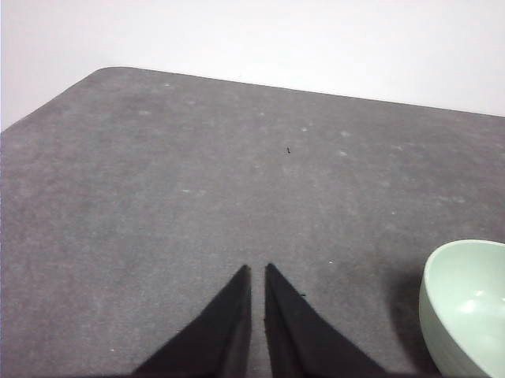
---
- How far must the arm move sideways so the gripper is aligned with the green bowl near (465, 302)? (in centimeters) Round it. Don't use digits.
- Sixteen centimetres right
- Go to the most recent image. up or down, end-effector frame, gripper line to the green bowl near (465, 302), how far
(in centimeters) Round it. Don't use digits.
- Eleven centimetres down
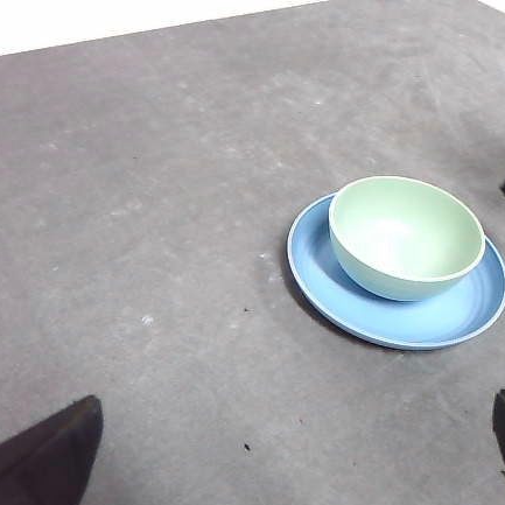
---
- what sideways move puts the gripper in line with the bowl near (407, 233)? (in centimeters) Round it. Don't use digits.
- Ten centimetres right
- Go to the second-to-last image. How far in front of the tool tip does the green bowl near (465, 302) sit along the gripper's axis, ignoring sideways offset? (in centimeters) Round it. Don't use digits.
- Twelve centimetres
